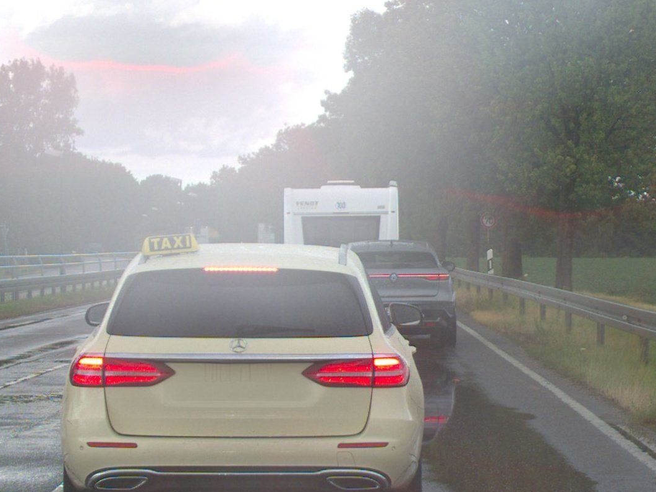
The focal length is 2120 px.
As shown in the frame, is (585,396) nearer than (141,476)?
No

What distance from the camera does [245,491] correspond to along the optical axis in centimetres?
984

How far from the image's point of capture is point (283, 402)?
32.6ft

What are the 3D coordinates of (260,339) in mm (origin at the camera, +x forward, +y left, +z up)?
(9920, 315, -434)

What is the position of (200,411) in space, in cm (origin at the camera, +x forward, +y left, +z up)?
(993, 60, -77)

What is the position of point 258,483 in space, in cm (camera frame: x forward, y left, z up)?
(982, 32, -110)

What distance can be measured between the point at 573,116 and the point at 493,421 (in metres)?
59.5

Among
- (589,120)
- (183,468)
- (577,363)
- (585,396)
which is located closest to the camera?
(183,468)

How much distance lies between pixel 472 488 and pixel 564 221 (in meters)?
67.6

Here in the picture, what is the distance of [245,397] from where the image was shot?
9.94 m

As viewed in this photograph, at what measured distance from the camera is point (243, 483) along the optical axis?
32.1 feet

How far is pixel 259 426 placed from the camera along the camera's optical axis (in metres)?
9.90

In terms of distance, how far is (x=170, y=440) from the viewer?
993 cm

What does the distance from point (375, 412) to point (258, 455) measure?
23.0 inches

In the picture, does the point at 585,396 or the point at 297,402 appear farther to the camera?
the point at 585,396

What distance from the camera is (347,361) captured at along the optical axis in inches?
392

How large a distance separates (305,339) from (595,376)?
1235cm

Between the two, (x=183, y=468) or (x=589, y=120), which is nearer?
(x=183, y=468)

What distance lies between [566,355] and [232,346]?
15.9 m

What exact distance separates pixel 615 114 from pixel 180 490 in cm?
4760

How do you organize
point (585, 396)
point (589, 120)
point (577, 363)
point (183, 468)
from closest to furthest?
point (183, 468)
point (585, 396)
point (577, 363)
point (589, 120)

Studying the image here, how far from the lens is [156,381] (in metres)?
9.90

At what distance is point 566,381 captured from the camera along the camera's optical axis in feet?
71.8
